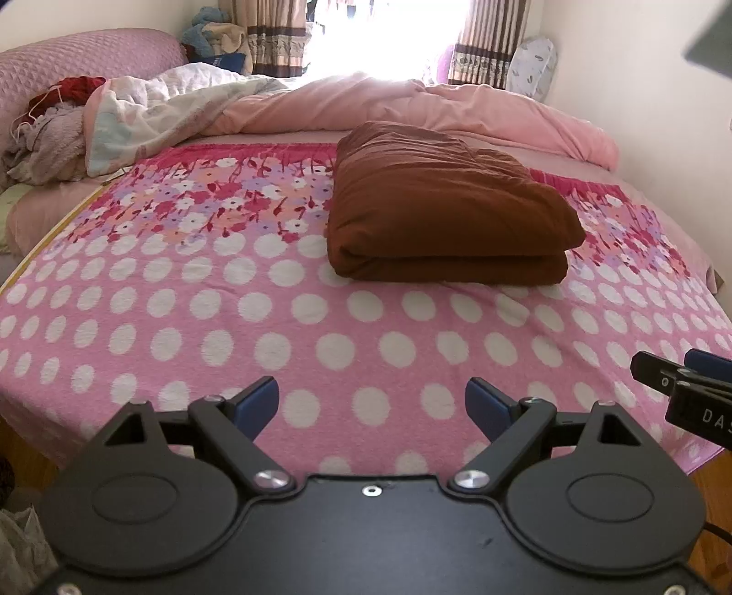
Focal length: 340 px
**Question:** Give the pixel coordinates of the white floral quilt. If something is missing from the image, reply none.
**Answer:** 160,109

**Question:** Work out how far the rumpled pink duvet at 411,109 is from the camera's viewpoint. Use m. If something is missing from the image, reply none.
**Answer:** 0.861

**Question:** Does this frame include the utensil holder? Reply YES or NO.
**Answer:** NO

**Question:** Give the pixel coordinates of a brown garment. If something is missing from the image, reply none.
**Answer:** 449,211

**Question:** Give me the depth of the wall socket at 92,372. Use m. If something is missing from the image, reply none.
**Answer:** none

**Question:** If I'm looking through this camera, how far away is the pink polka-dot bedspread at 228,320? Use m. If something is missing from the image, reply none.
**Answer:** 0.298

